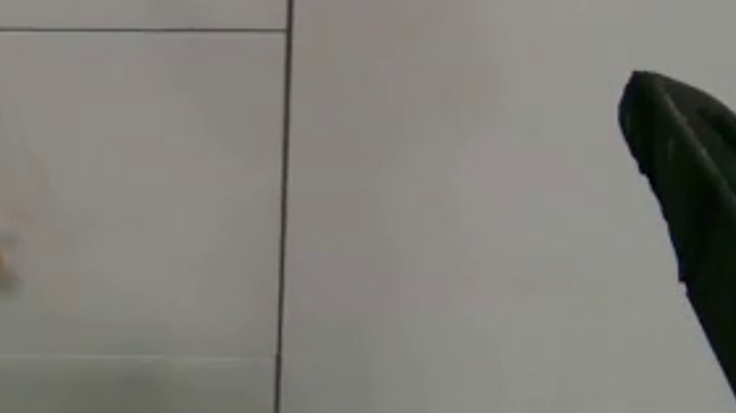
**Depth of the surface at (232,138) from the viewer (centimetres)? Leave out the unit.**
38.7

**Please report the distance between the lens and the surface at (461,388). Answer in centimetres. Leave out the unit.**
58.5

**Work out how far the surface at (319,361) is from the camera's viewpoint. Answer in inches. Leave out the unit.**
21.4

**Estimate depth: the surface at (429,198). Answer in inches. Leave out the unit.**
17.3

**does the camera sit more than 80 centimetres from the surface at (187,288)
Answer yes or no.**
No

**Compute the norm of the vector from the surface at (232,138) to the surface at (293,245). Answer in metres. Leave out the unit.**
0.086

